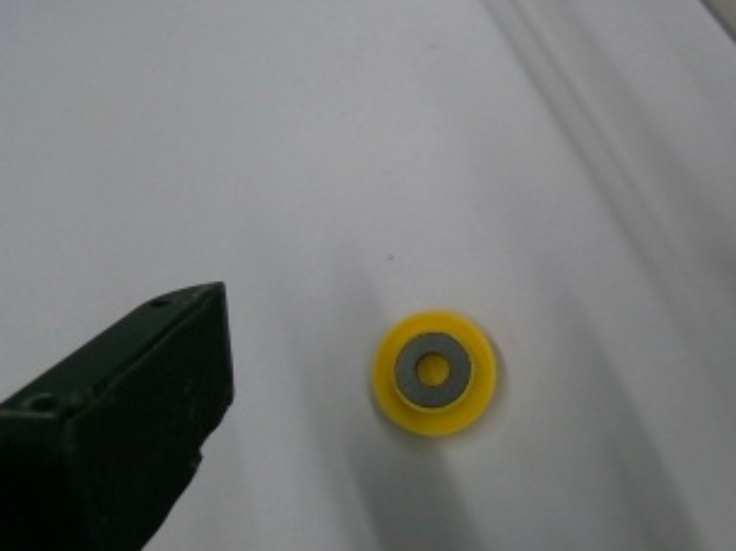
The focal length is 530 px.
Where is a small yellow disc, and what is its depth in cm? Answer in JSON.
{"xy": [443, 421], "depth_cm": 12.5}
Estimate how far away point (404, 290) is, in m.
0.142
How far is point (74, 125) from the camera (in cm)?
17.0
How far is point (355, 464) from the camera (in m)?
0.127
